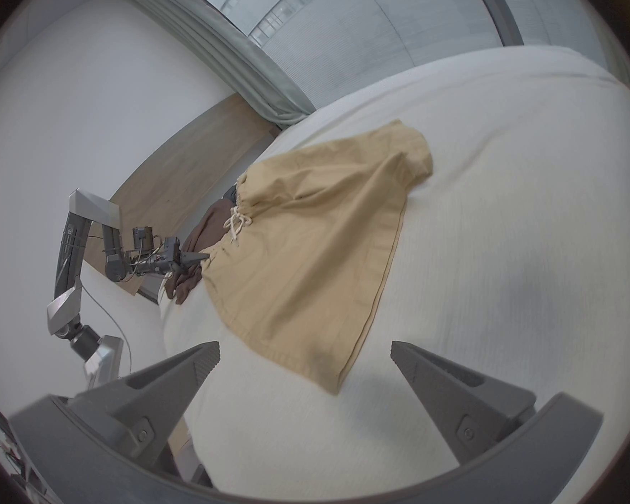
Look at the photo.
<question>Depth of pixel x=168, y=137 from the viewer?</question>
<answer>It's roughly 782 millimetres from the lens.</answer>
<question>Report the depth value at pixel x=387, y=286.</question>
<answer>Roughly 146 millimetres.</answer>
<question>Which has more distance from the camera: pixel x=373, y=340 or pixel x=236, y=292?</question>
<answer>Pixel x=236, y=292 sits farther back.</answer>
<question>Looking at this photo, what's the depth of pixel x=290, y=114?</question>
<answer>Looks like 1103 millimetres.</answer>
